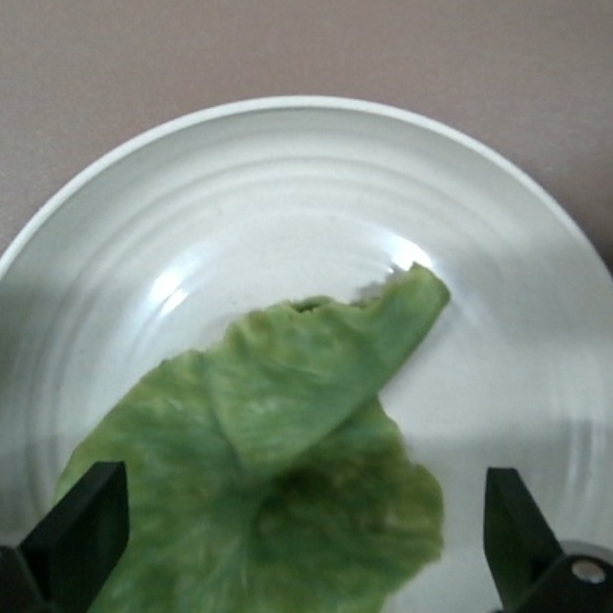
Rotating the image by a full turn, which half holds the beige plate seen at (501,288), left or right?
right

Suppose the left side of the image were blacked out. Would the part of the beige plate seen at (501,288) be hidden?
no

